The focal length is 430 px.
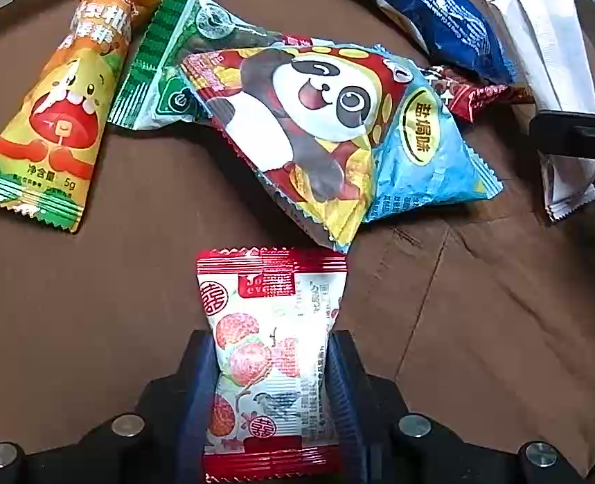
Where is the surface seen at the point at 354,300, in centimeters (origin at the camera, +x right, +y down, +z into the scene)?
(2.2, 2.2, 15.9)

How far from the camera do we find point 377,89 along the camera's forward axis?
5.94 inches

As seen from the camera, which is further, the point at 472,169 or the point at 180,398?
the point at 472,169

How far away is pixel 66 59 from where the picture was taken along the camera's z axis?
141 millimetres

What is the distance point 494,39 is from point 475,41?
0.02 m

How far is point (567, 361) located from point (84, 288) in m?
0.21

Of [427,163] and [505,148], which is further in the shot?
[505,148]

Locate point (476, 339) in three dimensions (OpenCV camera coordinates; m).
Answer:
(0.074, 0.040, 0.164)

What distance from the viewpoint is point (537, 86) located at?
173 millimetres

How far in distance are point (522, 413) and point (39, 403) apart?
0.19 m

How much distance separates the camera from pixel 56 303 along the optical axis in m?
0.14

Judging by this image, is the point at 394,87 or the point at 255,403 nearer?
the point at 255,403

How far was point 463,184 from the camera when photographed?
160 mm

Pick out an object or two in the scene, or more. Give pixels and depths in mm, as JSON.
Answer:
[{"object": "small red-and-white fruit-print packet", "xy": [270, 312], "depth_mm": 126}, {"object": "blue packet", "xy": [429, 7], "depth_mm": 197}, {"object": "white packet", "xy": [547, 35], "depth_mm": 164}, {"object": "green packet", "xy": [166, 69], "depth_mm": 159}, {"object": "panda packet", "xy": [339, 118], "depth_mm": 144}, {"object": "orange packet", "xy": [55, 118], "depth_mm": 135}]

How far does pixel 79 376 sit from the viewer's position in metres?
0.13

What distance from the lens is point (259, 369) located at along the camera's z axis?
120mm

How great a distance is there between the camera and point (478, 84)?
0.19 metres

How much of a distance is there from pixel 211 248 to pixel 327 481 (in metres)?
0.09
